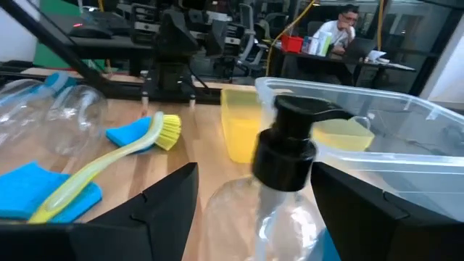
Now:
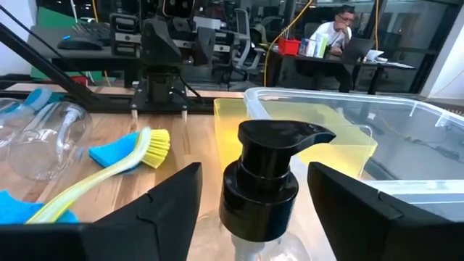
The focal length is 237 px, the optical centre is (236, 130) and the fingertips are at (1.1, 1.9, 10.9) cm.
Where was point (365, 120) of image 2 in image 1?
[364, 115]
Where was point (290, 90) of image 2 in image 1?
[298, 81]
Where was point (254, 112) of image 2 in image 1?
[263, 99]
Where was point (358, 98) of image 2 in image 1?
[360, 91]
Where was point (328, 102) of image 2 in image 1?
[331, 95]
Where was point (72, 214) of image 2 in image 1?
[96, 185]
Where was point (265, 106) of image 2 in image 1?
[274, 94]
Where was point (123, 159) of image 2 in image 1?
[137, 140]
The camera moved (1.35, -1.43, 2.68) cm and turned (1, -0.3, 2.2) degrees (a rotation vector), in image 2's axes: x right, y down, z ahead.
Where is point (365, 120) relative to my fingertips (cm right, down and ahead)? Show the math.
In image 1: (364, 115)
Lens distortion: small
Without the rotation = (364, 115) rotated by (-1, 0.3, -2.2) degrees = (365, 114)
Shift in y = 114 - 120 = -6 px, too small to triangulate
Depth by eye ~ 31.0 cm
Right of the camera = (x - centre x) * depth / focal length = (365 - 236) * 31.0 / 237 = 16.9 cm
Down from the camera = (y - centre y) * depth / focal length = (120 - 130) * 31.0 / 237 = -1.3 cm
Offset = (right, down, depth) - fingertips = (16.9, -1.3, 31.0) - (1.1, 1.9, 10.9) = (15.8, -3.2, 20.1) cm
Between the fingers? no
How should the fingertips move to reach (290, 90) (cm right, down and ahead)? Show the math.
In image 1: (298, 81)
Lens distortion: small
Without the rotation = (298, 81) rotated by (-1, 0.3, -2.2) degrees = (297, 83)
Shift in x = 297 - 290 = 7 px, too small to triangulate
Depth by eye ~ 28.6 cm
Right of the camera = (x - centre x) * depth / focal length = (290 - 236) * 28.6 / 237 = 6.5 cm
Down from the camera = (y - centre y) * depth / focal length = (90 - 130) * 28.6 / 237 = -4.8 cm
Offset = (right, down, depth) - fingertips = (6.5, -4.8, 28.6) - (1.1, 1.9, 10.9) = (5.4, -6.7, 17.7) cm
Between the fingers? no
